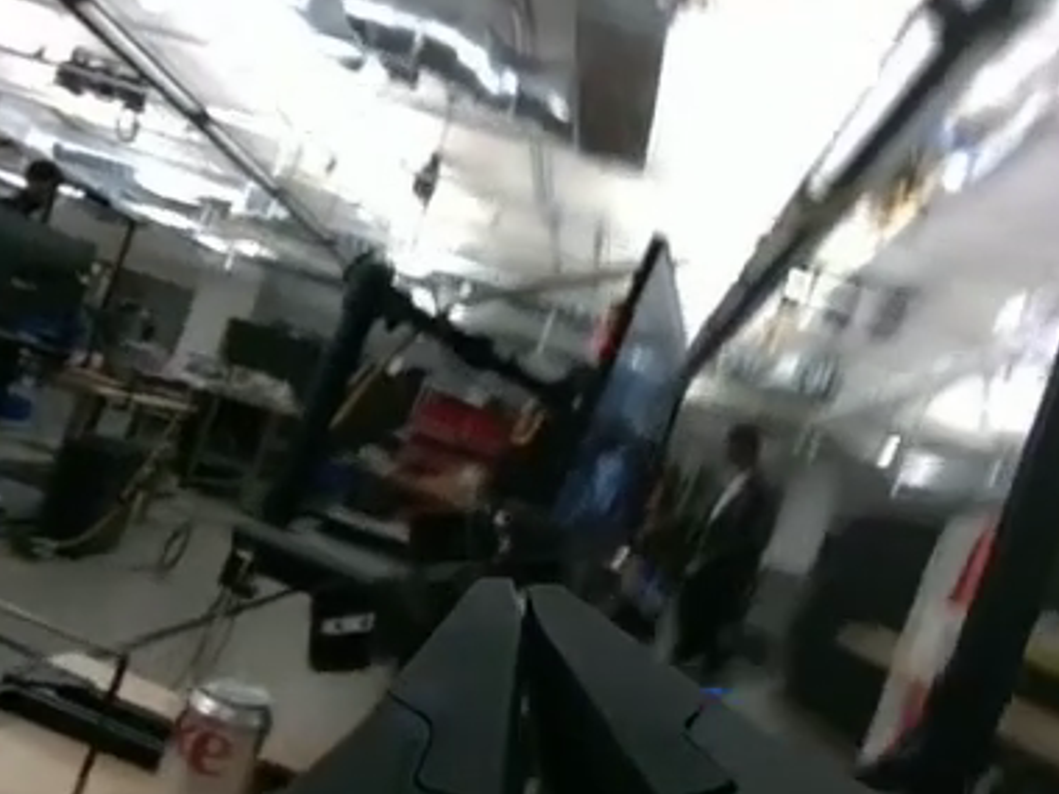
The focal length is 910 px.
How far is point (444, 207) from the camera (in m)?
4.955
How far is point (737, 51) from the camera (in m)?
3.469
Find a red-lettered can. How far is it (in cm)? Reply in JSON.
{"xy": [213, 728], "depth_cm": 61.7}
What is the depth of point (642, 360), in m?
1.251
